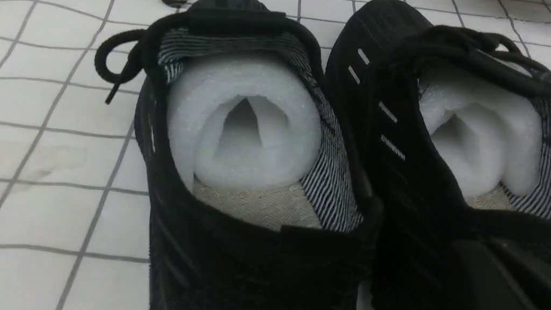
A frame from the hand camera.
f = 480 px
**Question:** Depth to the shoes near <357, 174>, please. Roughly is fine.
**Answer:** 173 mm

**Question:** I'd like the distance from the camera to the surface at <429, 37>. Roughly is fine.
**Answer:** 199 mm

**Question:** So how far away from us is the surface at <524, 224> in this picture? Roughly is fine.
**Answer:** 145 mm

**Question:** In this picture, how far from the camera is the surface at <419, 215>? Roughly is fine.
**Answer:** 187 mm

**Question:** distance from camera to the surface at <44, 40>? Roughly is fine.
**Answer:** 345 mm

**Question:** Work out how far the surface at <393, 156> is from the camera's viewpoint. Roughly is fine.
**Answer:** 208 mm

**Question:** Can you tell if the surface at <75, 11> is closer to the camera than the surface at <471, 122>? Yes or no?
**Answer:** no

